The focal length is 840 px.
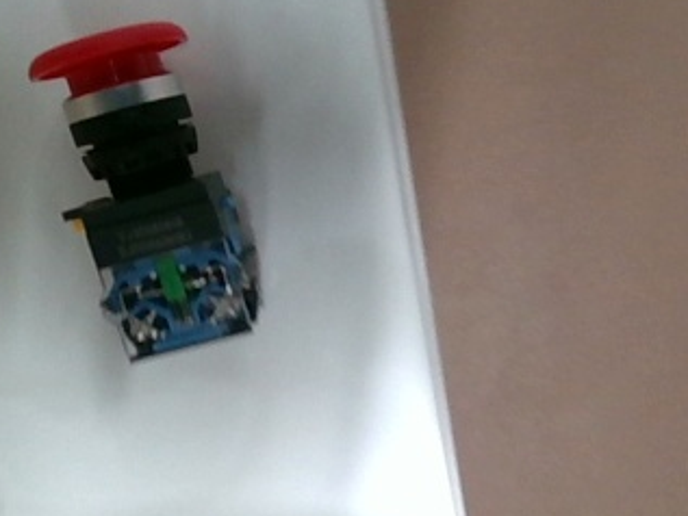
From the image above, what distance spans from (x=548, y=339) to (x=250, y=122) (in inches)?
7.92

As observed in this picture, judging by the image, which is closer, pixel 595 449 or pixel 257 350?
pixel 257 350

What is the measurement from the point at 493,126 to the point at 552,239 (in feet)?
0.183

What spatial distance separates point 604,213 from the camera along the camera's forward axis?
0.367 m

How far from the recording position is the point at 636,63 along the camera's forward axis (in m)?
0.359

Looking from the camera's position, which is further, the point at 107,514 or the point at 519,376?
the point at 519,376

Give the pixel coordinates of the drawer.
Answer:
(415, 363)

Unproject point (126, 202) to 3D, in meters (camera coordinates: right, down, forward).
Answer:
(-0.052, -0.013, 0.208)

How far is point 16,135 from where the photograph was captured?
23.2 cm

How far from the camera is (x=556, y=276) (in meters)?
0.372

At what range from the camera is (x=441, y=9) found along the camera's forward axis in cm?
36.1

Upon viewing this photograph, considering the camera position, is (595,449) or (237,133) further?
(595,449)

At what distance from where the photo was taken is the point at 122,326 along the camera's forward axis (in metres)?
0.214

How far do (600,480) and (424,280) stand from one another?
12.7cm

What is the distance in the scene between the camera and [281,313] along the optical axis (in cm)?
23.3

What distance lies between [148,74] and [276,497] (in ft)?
0.393

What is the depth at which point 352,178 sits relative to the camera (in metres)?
0.229

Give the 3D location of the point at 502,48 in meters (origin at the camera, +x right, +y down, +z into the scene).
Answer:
(0.068, -0.089, 0.361)

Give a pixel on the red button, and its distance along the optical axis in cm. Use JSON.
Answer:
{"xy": [148, 211], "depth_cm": 20.7}
